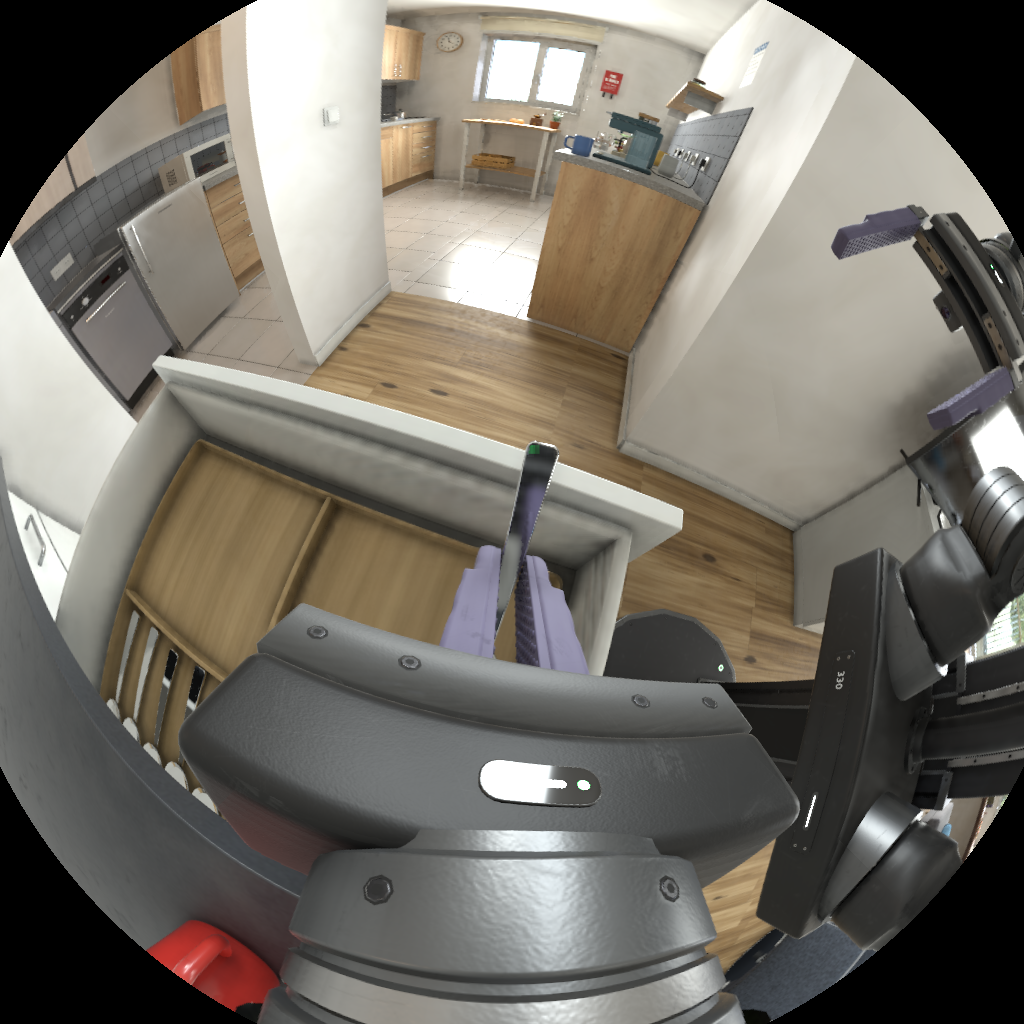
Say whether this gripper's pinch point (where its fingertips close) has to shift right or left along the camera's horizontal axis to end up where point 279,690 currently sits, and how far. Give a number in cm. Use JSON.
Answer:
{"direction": "left", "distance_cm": 3.6}

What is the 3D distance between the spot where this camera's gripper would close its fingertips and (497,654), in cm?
13.8

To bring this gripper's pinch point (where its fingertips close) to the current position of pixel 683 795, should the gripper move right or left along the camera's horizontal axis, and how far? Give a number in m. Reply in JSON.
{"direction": "right", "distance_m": 0.031}

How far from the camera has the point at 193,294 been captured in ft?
3.616

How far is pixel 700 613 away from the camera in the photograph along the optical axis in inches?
44.15

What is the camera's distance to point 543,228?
2260 mm

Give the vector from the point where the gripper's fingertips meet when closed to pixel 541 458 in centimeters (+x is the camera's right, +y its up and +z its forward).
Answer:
(1.6, 5.7, -2.6)

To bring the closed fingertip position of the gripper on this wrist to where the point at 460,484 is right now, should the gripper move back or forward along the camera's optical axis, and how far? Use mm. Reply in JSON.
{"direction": "forward", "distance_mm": 57}

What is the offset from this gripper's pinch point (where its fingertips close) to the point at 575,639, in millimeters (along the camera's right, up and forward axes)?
(23, -10, -76)

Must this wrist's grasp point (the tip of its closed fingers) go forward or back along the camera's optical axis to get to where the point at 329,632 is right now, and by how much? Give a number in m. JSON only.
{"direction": "back", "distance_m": 0.121}

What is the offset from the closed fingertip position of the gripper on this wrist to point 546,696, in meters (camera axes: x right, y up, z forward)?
(0.009, -0.005, -0.121)

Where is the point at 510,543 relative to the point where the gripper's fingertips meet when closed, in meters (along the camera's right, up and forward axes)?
(0.001, 0.016, -0.011)

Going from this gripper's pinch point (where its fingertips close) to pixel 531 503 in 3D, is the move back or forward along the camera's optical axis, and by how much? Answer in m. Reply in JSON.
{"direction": "back", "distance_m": 0.018}

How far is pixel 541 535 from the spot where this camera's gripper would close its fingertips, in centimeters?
9.9

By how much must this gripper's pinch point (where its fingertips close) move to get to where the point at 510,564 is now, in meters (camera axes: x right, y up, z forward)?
(0.001, 0.005, -0.007)

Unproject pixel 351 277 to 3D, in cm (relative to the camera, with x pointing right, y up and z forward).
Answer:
(-75.3, 110.0, 123.4)

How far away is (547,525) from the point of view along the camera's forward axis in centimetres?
25.7

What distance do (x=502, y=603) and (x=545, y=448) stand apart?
0.286 ft
